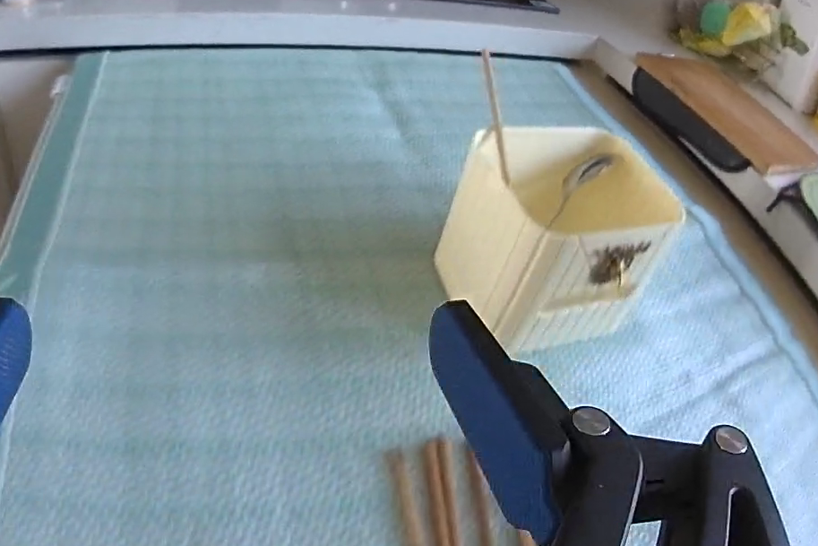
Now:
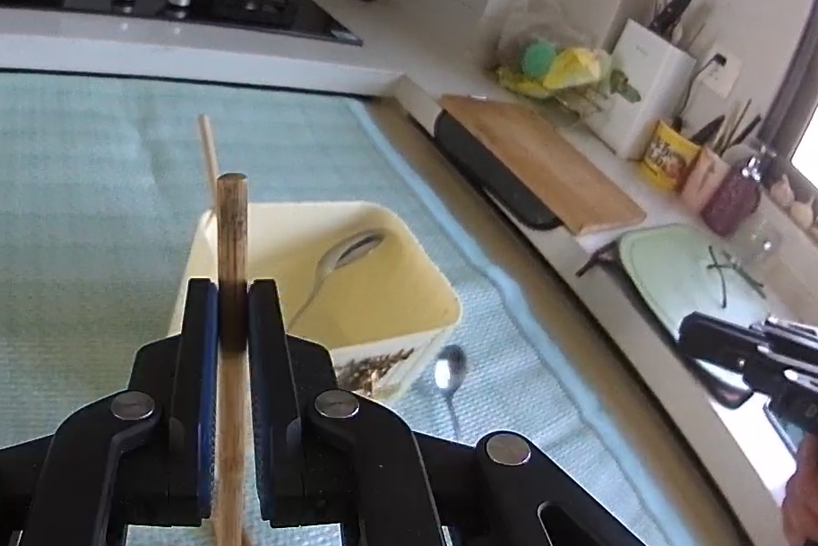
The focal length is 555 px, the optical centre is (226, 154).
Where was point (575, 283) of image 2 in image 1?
[765, 221]
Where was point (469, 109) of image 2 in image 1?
[661, 65]
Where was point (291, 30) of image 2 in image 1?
[494, 1]
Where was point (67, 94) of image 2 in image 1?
[305, 64]
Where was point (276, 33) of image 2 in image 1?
[481, 4]
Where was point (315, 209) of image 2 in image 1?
[557, 134]
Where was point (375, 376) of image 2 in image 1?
[623, 266]
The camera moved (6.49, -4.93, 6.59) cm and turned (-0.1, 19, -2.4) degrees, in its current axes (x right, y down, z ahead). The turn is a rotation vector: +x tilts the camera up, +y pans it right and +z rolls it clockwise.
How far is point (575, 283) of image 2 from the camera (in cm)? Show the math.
In image 1: (765, 221)
Lens distortion: too large to triangulate
Estimated depth ≈ 55.6 cm
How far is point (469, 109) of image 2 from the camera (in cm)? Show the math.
In image 1: (661, 65)
Lens distortion: too large to triangulate
Estimated depth ≈ 77.9 cm
